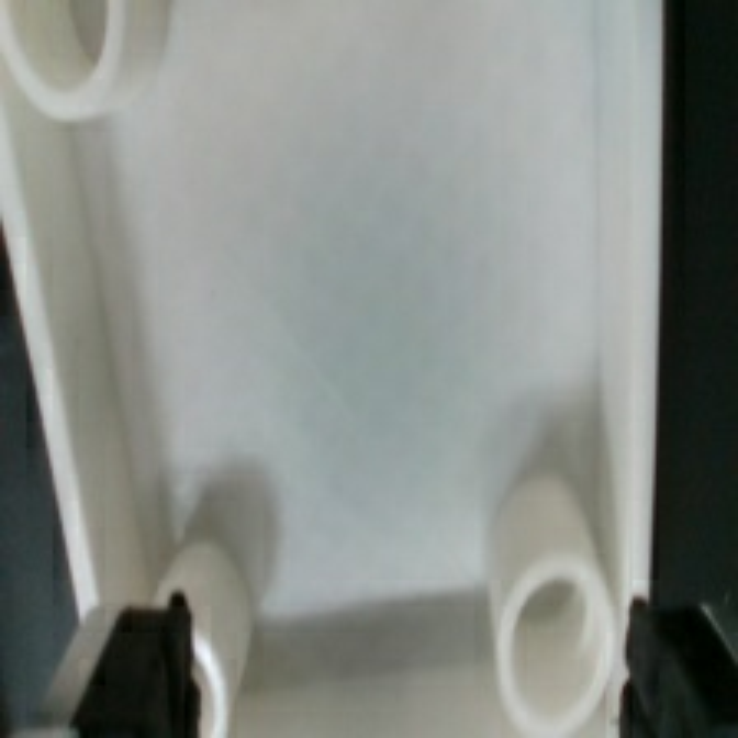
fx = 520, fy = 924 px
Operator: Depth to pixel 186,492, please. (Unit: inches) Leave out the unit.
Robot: 6.9
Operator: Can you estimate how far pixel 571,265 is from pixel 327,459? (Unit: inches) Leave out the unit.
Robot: 3.3
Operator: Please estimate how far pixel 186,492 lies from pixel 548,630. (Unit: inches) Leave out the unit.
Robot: 5.0
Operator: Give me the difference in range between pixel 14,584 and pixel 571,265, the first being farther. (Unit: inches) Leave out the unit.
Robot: 1.2
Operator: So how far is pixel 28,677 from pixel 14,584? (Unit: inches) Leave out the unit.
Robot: 0.9
